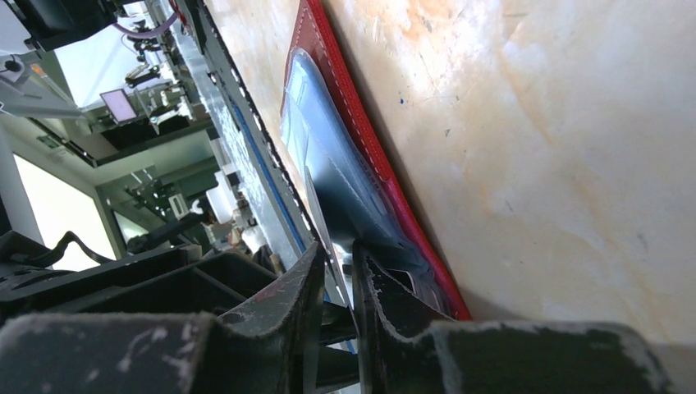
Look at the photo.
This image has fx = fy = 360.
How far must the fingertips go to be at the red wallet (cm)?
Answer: 8.2 cm
